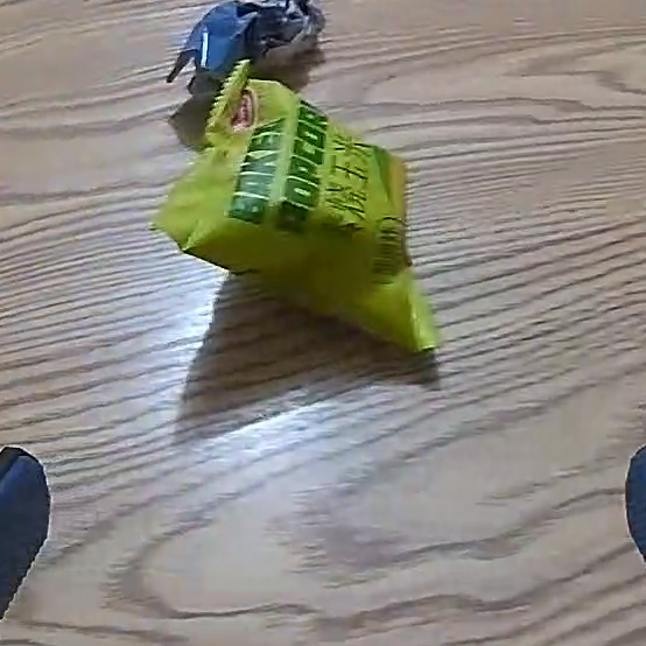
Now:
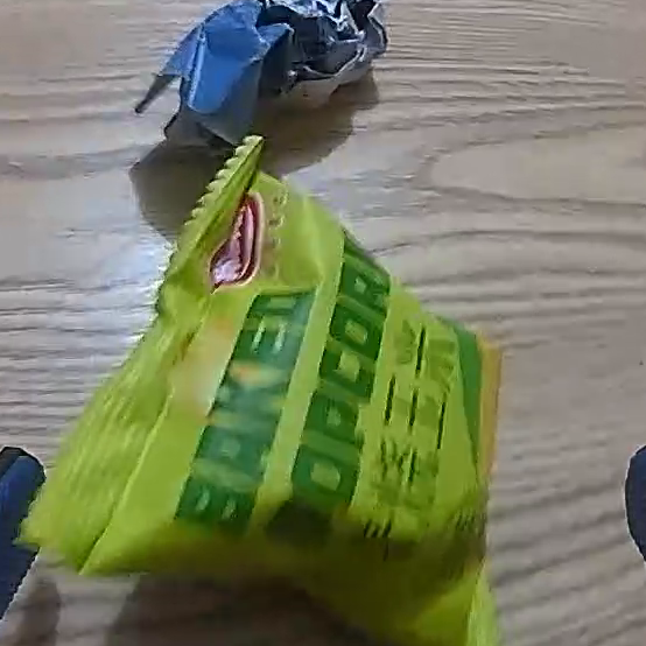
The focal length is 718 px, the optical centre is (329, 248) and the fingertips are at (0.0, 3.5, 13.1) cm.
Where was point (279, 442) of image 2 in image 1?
[275, 178]
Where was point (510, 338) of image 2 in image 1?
[429, 178]
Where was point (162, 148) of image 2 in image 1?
[189, 103]
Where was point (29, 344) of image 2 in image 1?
[125, 218]
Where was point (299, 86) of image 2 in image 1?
[268, 52]
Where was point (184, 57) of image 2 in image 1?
[194, 40]
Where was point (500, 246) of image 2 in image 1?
[418, 131]
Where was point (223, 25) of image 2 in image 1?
[215, 18]
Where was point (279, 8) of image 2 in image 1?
[249, 4]
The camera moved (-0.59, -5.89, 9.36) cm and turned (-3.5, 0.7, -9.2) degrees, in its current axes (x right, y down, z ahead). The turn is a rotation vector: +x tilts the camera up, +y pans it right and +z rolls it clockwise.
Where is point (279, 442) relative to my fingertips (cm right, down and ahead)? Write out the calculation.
Same point in image 1: (275, 178)
Lens distortion: small
Without the rotation = (275, 178) rotated by (3.5, -0.7, 9.2) degrees = (281, 125)
Disparity in y = 125 - 442 = -317 px
Pixels from centre = 125 - 248 = -123 px
Depth = (focal length * move down - pixels from centre * move ahead) / disparity = (718 * (-5.89) - (-123) * 9.36) / (-317) = (-4229.02 - (-1151.28)) / (-317) = -3077.74 / (-317) = 9.7 cm
Right of the camera = (x - centre x) * depth / focal length = (279 - 329) * 9.7 / 718 = -0.7 cm
Down from the camera = (y - centre y) * depth / focal length = (442 - 248) * 9.7 / 718 = 2.6 cm
From the fingertips = (right, down, depth) - fingertips = (-0.7, 2.6, 9.7) - (0.0, 3.5, 13.1) = (-0.7, -0.9, -3.4) cm
Between the fingers? maybe
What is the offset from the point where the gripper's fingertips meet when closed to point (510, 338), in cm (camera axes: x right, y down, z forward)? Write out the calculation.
Same point in image 1: (429, 178)
Lens distortion: small
Without the rotation = (429, 178) rotated by (3.5, -0.7, 9.2) degrees = (434, 150)
Disparity in y = 150 - 338 = -188 px
Pixels from centre = 150 - 248 = -98 px
Depth = (focal length * move down - pixels from centre * move ahead) / disparity = (718 * (-5.89) - (-98) * 9.36) / (-188) = (-4229.02 - (-917.28)) / (-188) = -3311.74 / (-188) = 17.6 cm
Right of the camera ≈ 4.6 cm
Down from the camera ≈ 2.3 cm
From the fingertips = (right, down, depth) - fingertips = (4.6, 2.3, 17.6) - (0.0, 3.5, 13.1) = (4.6, -1.2, 4.5) cm
Between the fingers? no
